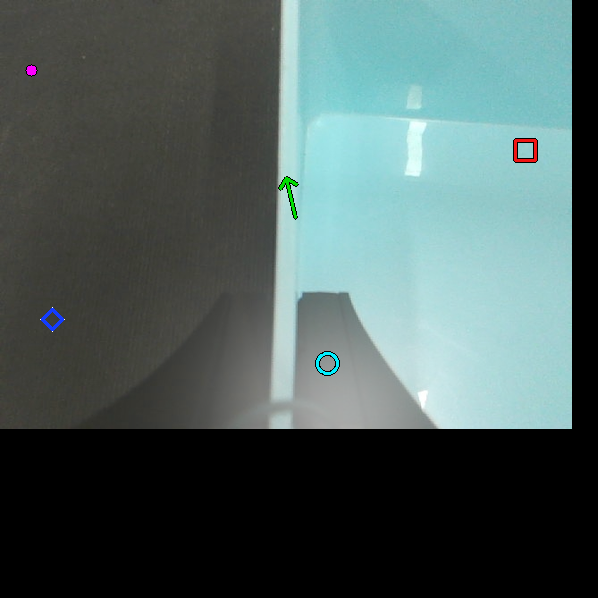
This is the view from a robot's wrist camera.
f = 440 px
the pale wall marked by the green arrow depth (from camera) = 10 cm
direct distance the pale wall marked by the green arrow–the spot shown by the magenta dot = 23 cm
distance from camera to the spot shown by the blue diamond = 22 cm
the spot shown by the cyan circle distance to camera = 8 cm
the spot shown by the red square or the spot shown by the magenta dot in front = The spot shown by the red square
